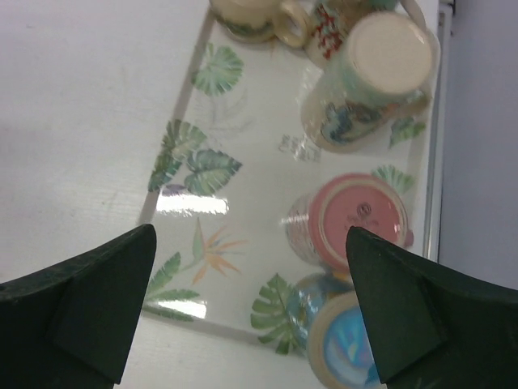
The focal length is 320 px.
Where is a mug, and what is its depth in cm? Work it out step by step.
Location: (251, 20)
Edges: (220, 23), (310, 23)
Size in pixels = 310 - 220 = 90 px
Real size ~ 10.6 cm
Distance from the camera = focal length * real size / size in pixels = 320 * 10.6 / 90 = 37.7 cm
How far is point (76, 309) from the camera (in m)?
0.084
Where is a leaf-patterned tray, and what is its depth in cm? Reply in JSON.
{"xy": [236, 162], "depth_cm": 38.0}
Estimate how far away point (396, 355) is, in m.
0.099
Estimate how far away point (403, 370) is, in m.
0.095
